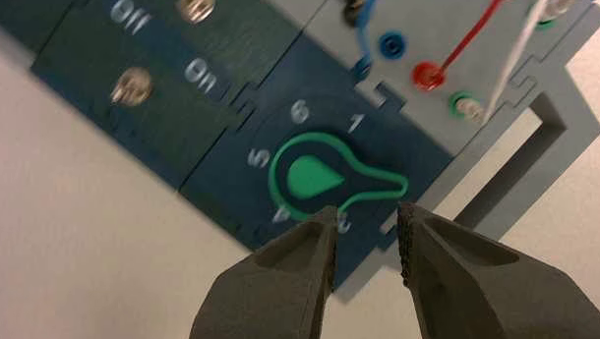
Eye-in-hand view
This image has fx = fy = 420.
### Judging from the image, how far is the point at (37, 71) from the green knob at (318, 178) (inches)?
6.2 in

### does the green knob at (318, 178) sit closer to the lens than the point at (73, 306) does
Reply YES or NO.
YES

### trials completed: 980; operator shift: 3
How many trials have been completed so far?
980 trials

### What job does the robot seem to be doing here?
It seems to be getting ready to turn the green dial on the panel.

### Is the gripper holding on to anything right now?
No, its jaws are apart and don't appear to be holding anything.

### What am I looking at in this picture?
It's a close view of a dark panel with a green pointer dial, metal toggle switches marked On and Off, and blue, red and white wires, with two dark gripper jaws at the bottom.

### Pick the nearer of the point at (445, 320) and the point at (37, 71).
the point at (445, 320)

